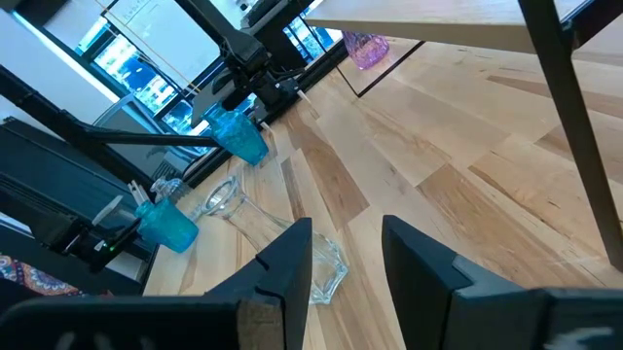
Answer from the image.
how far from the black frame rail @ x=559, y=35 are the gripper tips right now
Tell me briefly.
About 8.7 centimetres from the black frame rail @ x=559, y=35.
